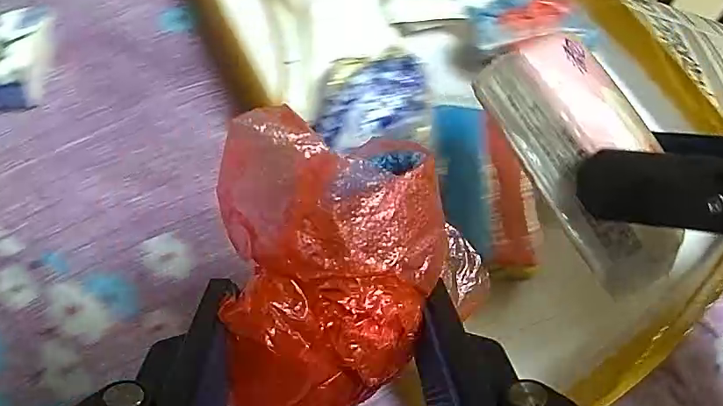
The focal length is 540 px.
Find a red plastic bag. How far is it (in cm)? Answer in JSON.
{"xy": [343, 241], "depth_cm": 9.6}
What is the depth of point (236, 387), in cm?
10.2
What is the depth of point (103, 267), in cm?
20.2
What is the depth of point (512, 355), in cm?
20.4
